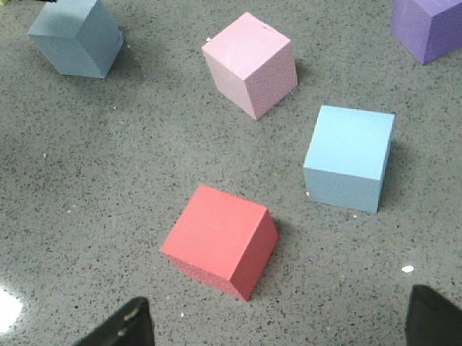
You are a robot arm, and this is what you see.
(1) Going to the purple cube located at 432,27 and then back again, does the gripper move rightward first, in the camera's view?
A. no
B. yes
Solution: B. yes
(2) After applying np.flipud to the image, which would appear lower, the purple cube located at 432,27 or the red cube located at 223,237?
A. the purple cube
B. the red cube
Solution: A. the purple cube
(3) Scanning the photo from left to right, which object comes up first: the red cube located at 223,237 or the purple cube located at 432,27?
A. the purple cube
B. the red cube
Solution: B. the red cube
